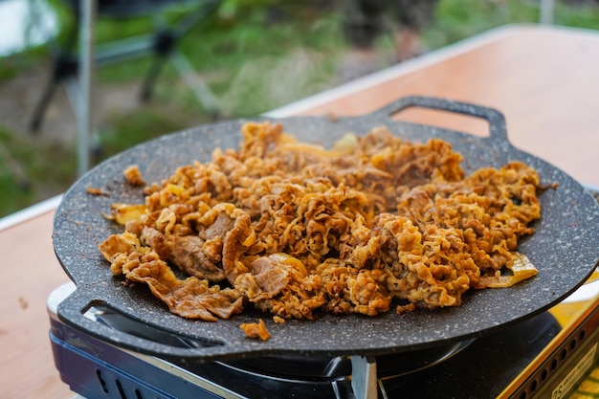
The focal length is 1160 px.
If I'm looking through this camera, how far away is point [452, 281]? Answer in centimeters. 65.6
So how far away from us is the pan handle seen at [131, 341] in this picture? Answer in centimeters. 59.4
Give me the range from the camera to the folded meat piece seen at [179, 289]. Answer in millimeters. 675
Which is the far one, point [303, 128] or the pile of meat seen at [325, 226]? point [303, 128]
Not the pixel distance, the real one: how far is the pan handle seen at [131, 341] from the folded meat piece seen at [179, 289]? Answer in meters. 0.085
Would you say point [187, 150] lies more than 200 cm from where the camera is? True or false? false
